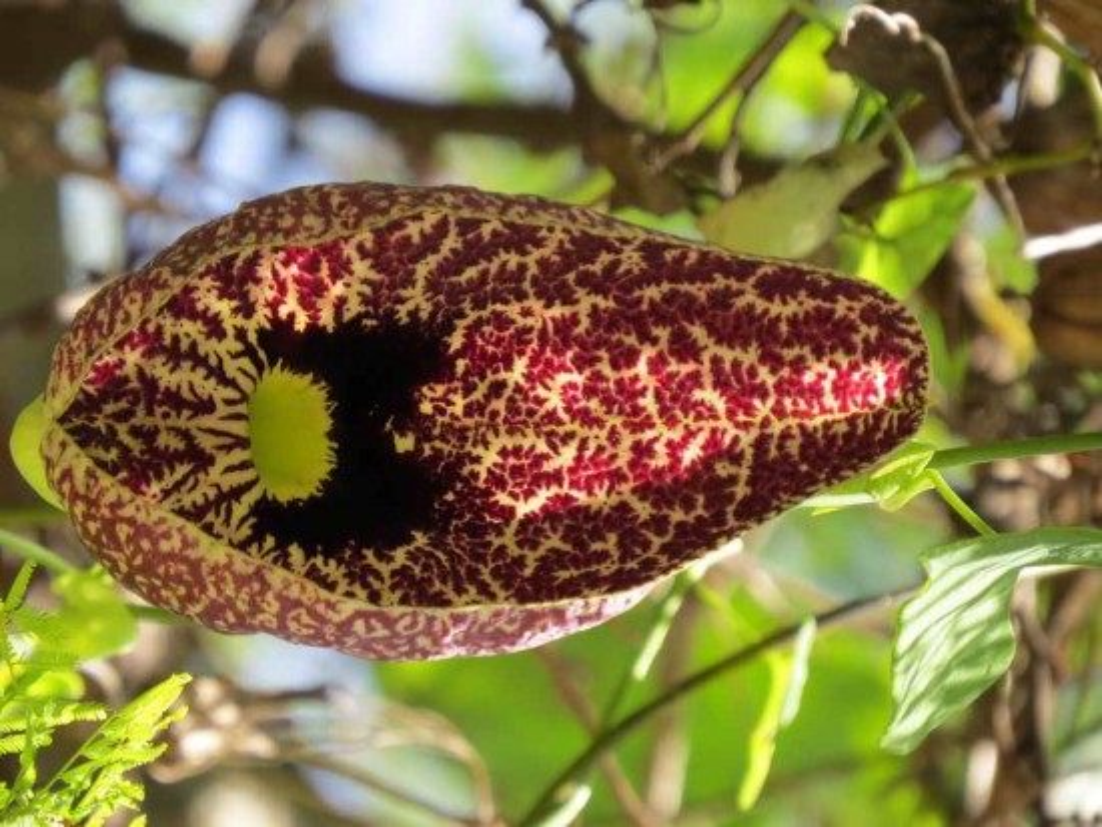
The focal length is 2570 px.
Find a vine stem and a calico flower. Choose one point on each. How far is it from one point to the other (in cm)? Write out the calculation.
Vine stem: at (688, 687), depth ≈ 28.5 cm
Calico flower: at (453, 413), depth ≈ 25.6 cm
Offset across the image ≈ 3.9 cm
Depth offset = 28.5 − 25.6 = 2.9 cm
Distance = √(offset across the image² + depth offset²) = √(3.9² + 2.9²) = 4.9 cm
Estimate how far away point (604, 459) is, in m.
0.25
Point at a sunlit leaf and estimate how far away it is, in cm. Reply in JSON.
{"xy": [776, 711], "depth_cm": 29.1}
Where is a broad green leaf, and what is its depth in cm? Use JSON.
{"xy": [792, 205], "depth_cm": 26.9}
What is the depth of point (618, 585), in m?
0.24
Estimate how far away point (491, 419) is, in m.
0.25
